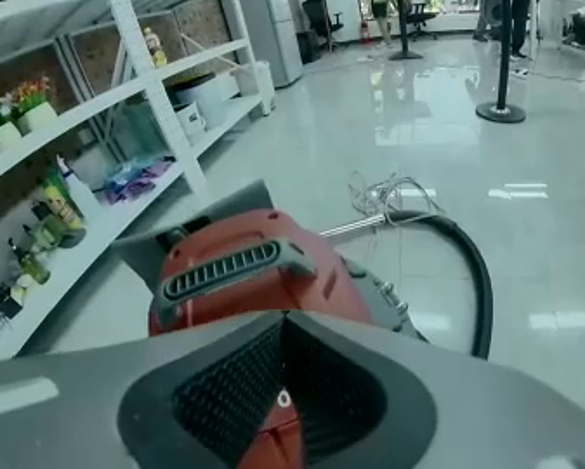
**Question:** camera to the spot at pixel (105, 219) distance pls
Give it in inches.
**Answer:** Estimated at 35.4 in.

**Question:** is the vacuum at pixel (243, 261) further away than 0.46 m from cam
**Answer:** No.

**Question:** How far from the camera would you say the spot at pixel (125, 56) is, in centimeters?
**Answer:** I'd say 82.9 cm.

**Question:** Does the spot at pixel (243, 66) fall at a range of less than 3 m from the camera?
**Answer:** Yes.

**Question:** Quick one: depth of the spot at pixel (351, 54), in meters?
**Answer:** About 3.160 m from the camera.

